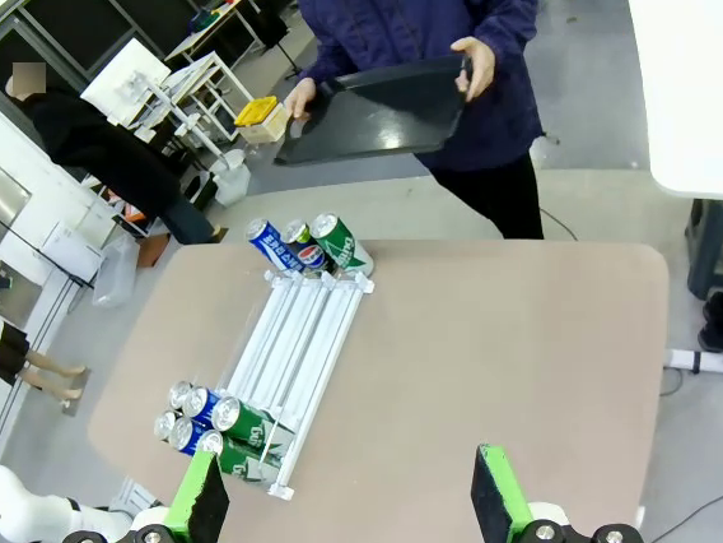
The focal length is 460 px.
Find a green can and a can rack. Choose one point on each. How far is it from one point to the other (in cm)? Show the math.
Green can: pixel (234, 418), depth ≈ 59.7 cm
Can rack: pixel (288, 358), depth ≈ 79.5 cm
Offset in the image plane ≈ 7.7 cm
Depth offset = 79.5 - 59.7 = 19.8 cm
Total distance = √(offset in the image plane² + depth offset²) = √(7.7² + 19.8²) = 21.2 cm
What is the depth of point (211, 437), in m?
0.601
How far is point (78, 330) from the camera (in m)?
3.556
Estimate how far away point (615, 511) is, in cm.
43.7
